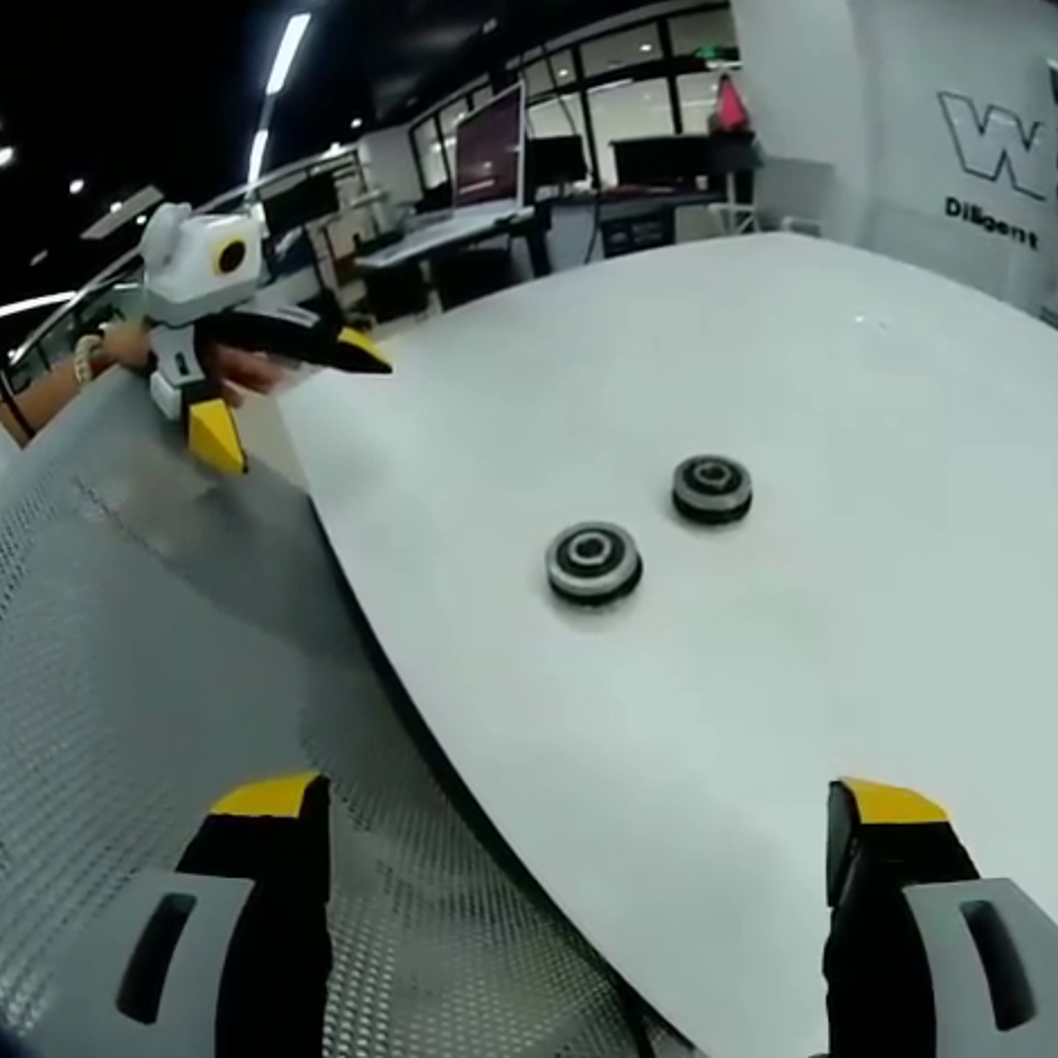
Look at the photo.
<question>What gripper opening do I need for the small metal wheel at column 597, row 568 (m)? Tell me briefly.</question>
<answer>Best guess: 0.041 m.</answer>
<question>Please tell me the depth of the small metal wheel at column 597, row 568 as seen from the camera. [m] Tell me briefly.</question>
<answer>Around 0.206 m.</answer>
